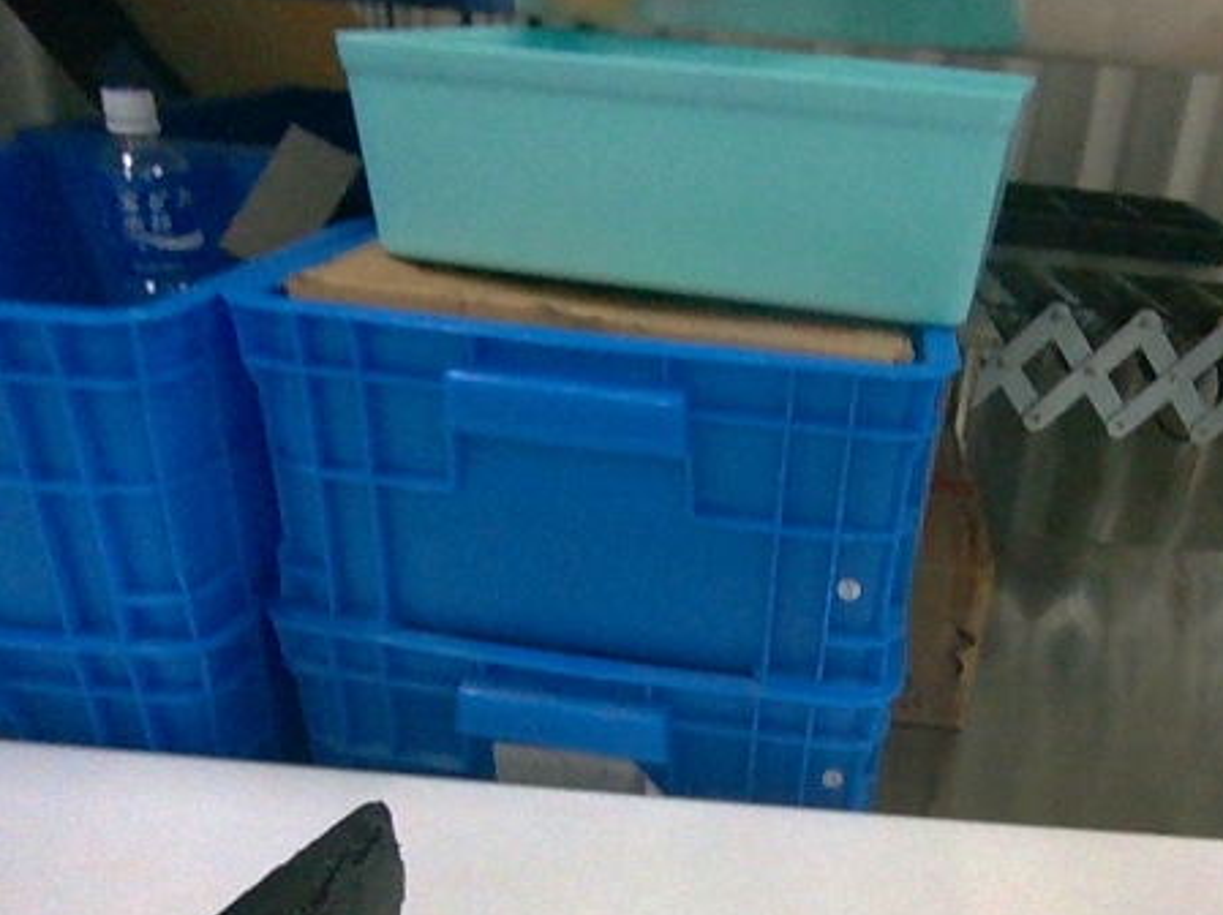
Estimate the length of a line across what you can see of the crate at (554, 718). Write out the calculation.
Real span ≈ 29.7 cm
Edges: (300, 684), (877, 763)
Span in pixels = √((877 − 300)² + (763 − 684)²) = 582 px
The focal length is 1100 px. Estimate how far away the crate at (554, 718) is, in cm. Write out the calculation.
Depth = focal length × real span / span in pixels = 1100 × 29.7 / 582 = 56.1 cm
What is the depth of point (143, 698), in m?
0.520
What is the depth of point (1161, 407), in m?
1.497
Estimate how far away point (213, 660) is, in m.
0.520
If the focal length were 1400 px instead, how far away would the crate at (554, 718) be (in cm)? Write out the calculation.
Depth = focal length × real span / span in pixels = 1400 × 29.7 / 582 = 71.4 cm
